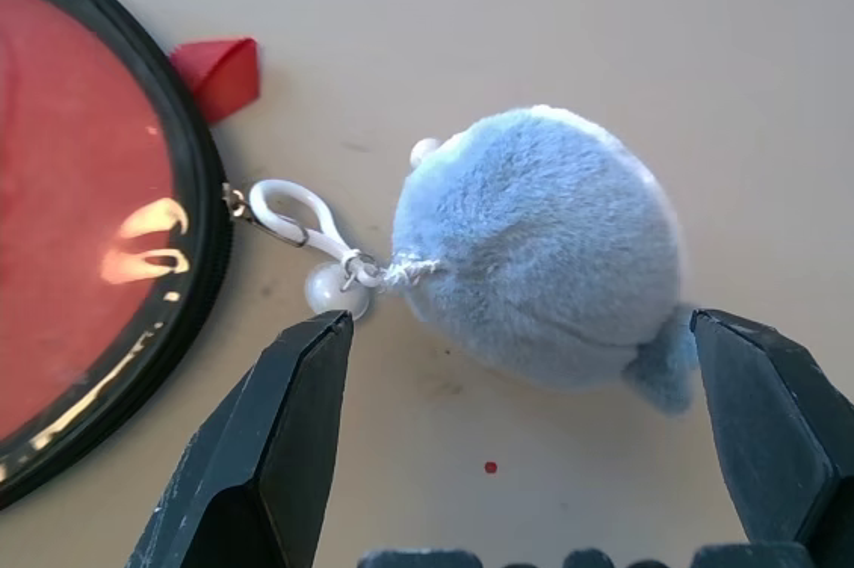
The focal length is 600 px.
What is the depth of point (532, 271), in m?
0.132
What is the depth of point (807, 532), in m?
0.081
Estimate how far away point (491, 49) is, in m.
0.227
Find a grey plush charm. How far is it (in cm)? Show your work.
Pixel: (538, 243)
Opposite edges: (396, 214), (678, 274)
Size in the image = √((678 - 396)² + (274 - 214)²) = 288 px
Actual size ≈ 6.8 cm
Depth = focal length × actual size / size in the image = 600 × 6.8 / 288 = 14.2 cm
